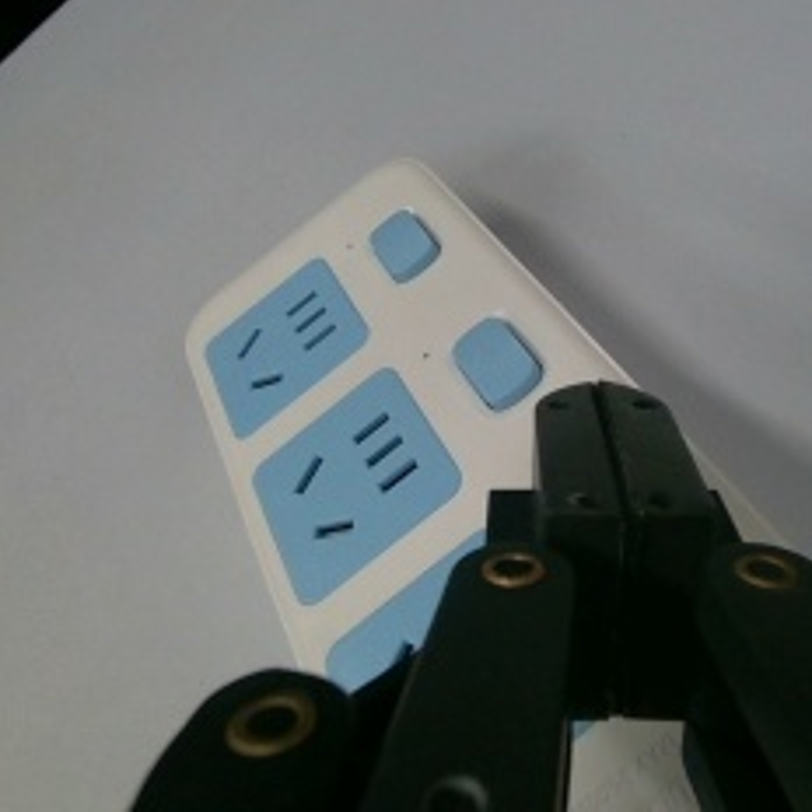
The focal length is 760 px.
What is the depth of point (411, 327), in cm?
14.7
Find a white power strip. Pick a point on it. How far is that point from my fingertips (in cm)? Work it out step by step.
Where the fingertips would meet: pixel (576, 436), depth: about 11.2 cm
White power strip: pixel (379, 348), depth: about 14.7 cm
Ahead = object depth - fingertip depth = 14.7 - 11.2 = 3.5 cm
Right of the fingertips: about -3.5 cm
Down from the fingertips: about -1.5 cm
Straight-line distance = sqrt(ahead^2 + right^2 + down^2) = sqrt(3.5^2 + (-3.5)^2 + (-1.5)^2) = 5.2 cm
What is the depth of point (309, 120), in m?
0.260
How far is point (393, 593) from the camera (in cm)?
11.9
